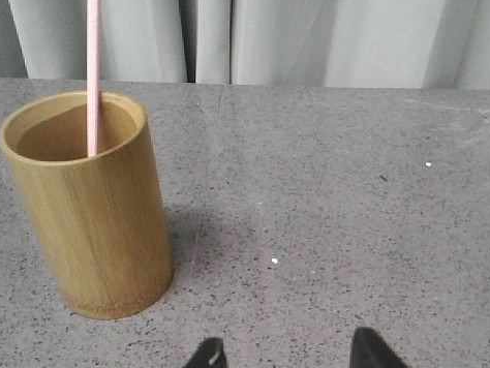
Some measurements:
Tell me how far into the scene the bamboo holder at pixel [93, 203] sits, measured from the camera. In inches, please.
11.0 in

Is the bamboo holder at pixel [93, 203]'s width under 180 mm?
yep

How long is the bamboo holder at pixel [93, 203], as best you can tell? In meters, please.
0.146 m

